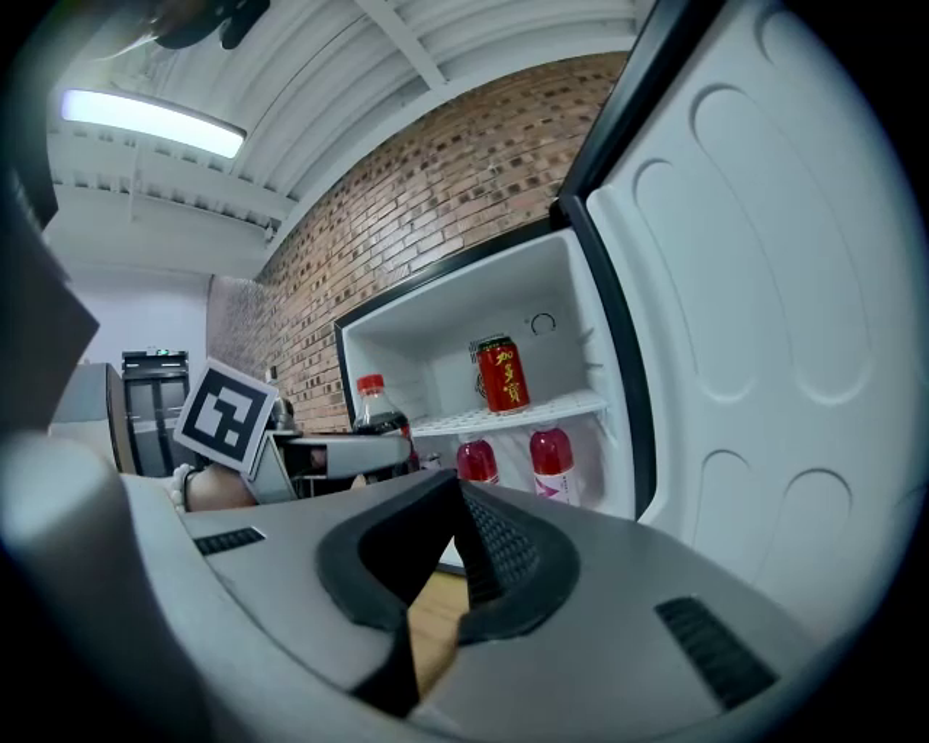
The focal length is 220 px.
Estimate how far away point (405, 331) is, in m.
0.42
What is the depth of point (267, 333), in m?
1.36
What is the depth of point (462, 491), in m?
0.10
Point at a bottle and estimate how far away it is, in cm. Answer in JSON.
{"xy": [382, 412], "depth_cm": 20.6}
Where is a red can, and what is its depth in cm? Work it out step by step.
Pixel: (502, 376)
Edge pixels: (483, 380), (521, 369)
Apparent size = √((521 - 483)² + (380 - 369)²) = 40 px
Physical size ≈ 5.8 cm
Depth = focal length · physical size / apparent size = 220 · 5.8 / 40 = 31.9 cm
